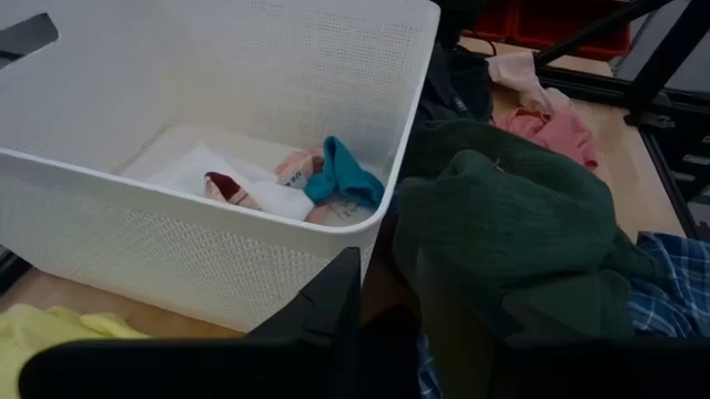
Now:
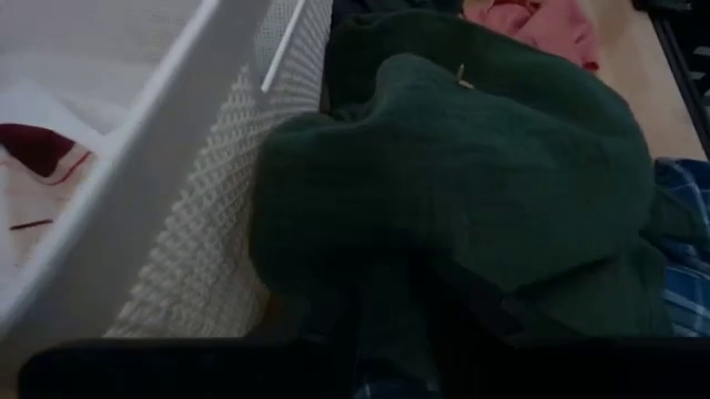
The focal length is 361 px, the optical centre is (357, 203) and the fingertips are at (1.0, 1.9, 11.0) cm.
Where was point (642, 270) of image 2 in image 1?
[613, 288]
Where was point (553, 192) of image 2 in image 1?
[549, 227]
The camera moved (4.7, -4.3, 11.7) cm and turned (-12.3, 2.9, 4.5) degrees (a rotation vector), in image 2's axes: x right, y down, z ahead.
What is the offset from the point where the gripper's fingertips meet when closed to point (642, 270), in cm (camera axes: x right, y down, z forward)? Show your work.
Match in image 1: (613, 288)
Lens distortion: small
With the camera's turn undone = (613, 288) rotated by (12.3, -2.9, -4.5) degrees = (584, 189)
Disparity in y = 189 - 270 = -81 px
Pixels from centre = 189 - 203 = -14 px
Depth = (focal length * move down - pixels from centre * move ahead) / disparity = (361 * (-4.3) - (-14) * 11.7) / (-81) = (-1552.3 - (-163.8)) / (-81) = -1388.5 / (-81) = 17.1 cm
Right of the camera ≈ 13.7 cm
Down from the camera ≈ 3.3 cm
Offset = (right, down, depth) - fingertips = (13.7, 3.3, 17.1) - (1.0, 1.9, 11.0) = (12.7, 1.4, 6.1) cm
Would the fingertips close on that exact spot? no
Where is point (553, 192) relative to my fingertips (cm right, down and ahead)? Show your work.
Match in image 1: (549, 227)
Lens distortion: small
With the camera's turn undone = (549, 227) rotated by (12.3, -2.9, -4.5) degrees = (527, 135)
Disparity in y = 135 - 192 = -57 px
Pixels from centre = 135 - 203 = -68 px
Depth = (focal length * move down - pixels from centre * move ahead) / disparity = (361 * (-4.3) - (-68) * 11.7) / (-57) = (-1552.3 - (-795.6)) / (-57) = -756.7 / (-57) = 13.3 cm
Right of the camera = (x - centre x) * depth / focal length = (553 - 357) * 13.3 / 361 = 7.2 cm
Down from the camera = (y - centre y) * depth / focal length = (192 - 203) * 13.3 / 361 = -0.4 cm
Offset = (right, down, depth) - fingertips = (7.2, -0.4, 13.3) - (1.0, 1.9, 11.0) = (6.2, -2.3, 2.3) cm
Would the fingertips close on that exact spot? no
